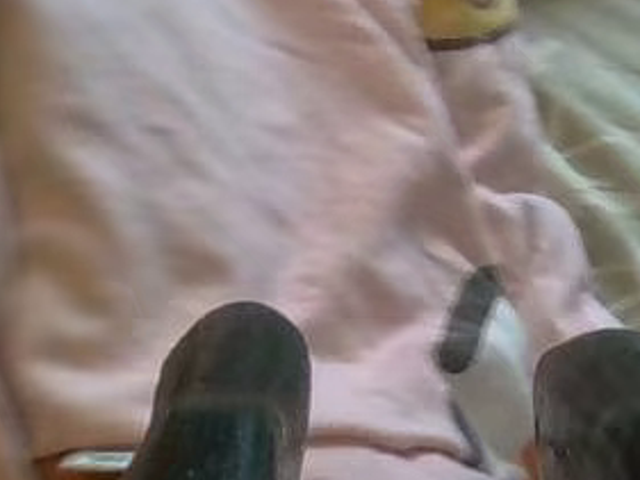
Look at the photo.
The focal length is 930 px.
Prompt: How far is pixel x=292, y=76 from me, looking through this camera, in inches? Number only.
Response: 9.5

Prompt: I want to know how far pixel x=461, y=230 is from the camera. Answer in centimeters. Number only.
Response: 25.1

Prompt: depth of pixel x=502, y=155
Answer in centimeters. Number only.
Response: 27.3

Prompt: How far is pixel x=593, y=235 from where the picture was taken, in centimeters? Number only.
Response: 29.1

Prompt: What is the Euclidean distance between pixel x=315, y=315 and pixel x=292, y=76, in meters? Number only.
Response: 0.068

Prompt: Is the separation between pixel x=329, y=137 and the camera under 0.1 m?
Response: nope

